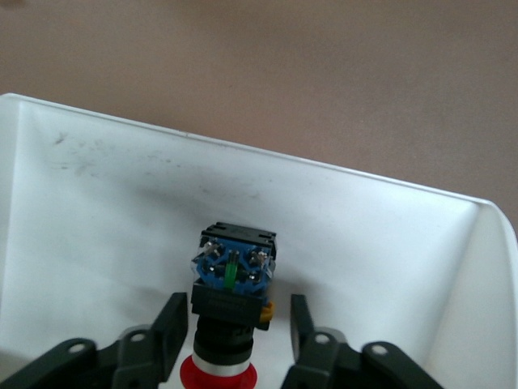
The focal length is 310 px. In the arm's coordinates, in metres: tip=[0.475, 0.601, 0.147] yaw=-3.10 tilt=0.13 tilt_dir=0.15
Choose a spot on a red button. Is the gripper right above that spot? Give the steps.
Red button: at (231, 304)
Where the gripper would land: (240, 309)
Error right in the image ≈ 0.002 m
Error up in the image ≈ 0.016 m
Image right, in the arm's axes = (cos(yaw), sin(yaw)) = (cos(-3.10), sin(-3.10)) = (-0.999, -0.042)
Image up, in the arm's axes = (-sin(yaw), cos(yaw)) = (0.042, -0.999)
Move = error right × image right + error up × image up = 0.002 × (-0.999, -0.042) + 0.016 × (0.042, -0.999) = (-0.001, -0.016) m
Goal = tip + move = (0.475, 0.601) + (-0.001, -0.016) = (0.474, 0.585) m
Distance to move = √((-0.001)² + (-0.016)²) = 0.016 m
Lined up (within 0.02 m)? 0.016 < 0.02, so yes
